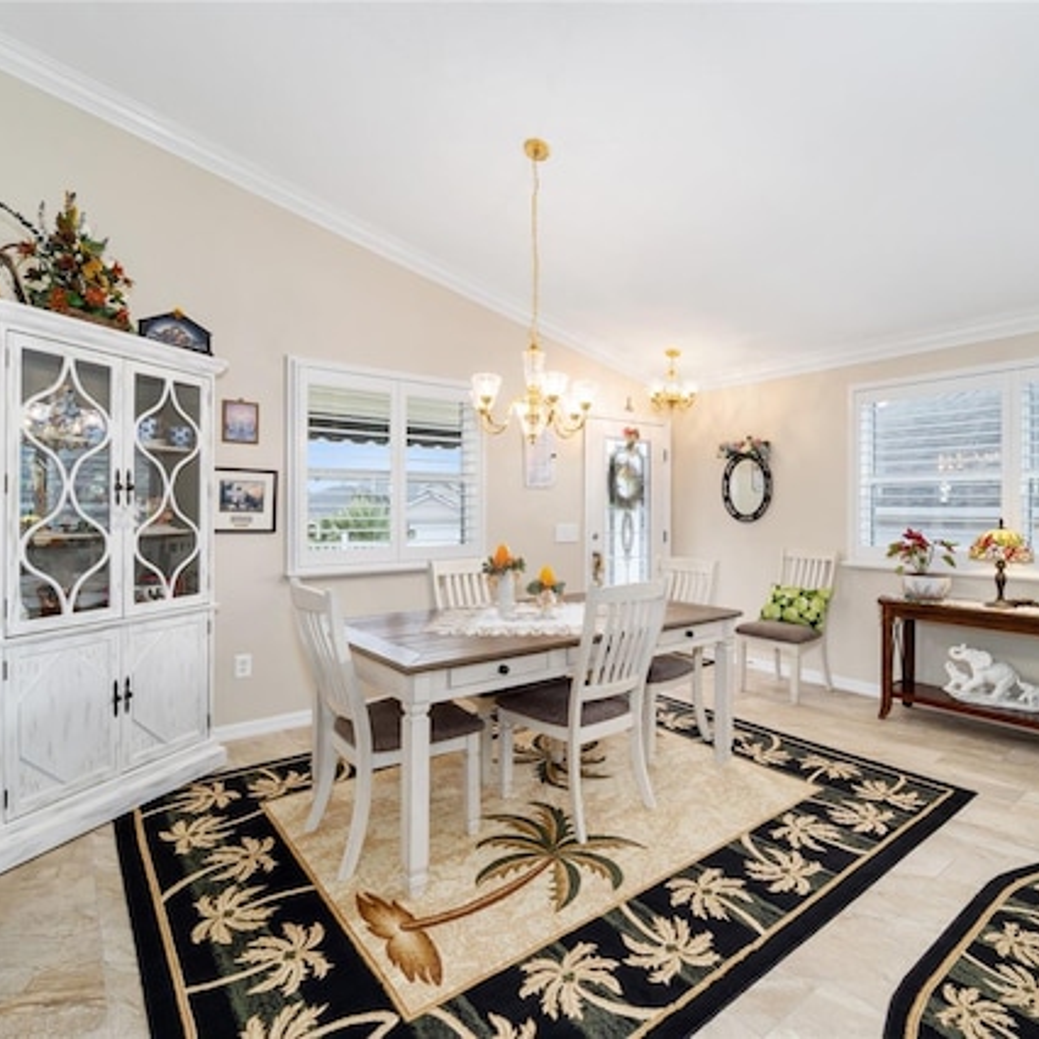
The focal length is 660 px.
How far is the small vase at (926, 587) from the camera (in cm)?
411.7
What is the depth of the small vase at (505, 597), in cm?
315.2
